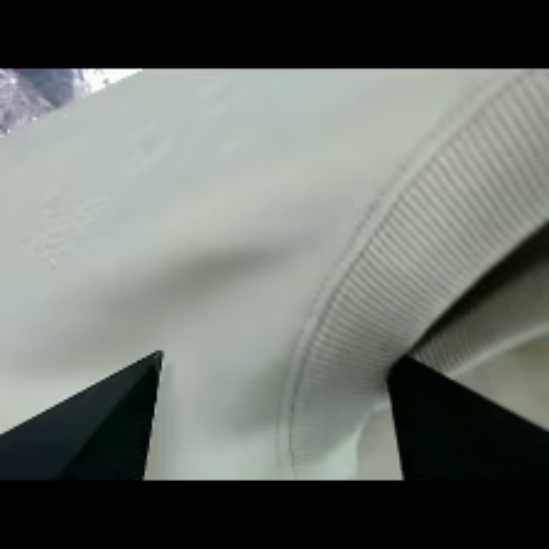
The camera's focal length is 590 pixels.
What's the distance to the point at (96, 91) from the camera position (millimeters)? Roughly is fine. 294 mm.
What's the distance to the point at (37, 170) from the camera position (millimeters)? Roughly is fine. 292 mm.
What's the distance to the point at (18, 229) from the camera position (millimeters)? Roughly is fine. 290 mm.
